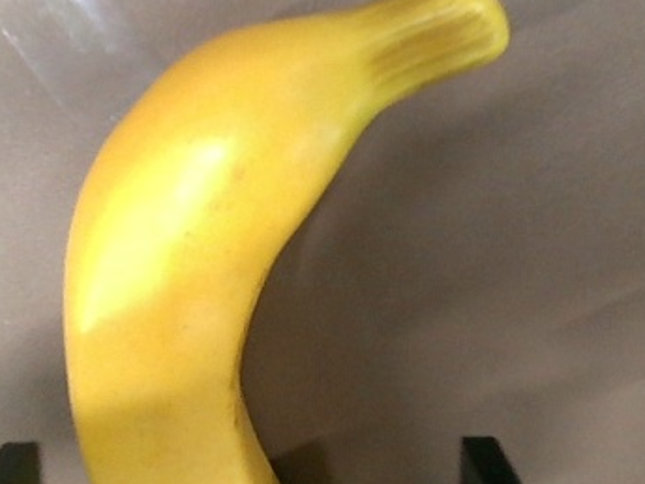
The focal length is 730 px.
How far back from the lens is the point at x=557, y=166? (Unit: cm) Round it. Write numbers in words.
Fifteen centimetres

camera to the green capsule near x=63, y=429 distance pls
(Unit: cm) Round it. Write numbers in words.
No green capsule in view

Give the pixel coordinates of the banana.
x=199, y=289

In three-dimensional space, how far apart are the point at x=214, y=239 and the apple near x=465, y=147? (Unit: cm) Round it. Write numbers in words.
Not in view

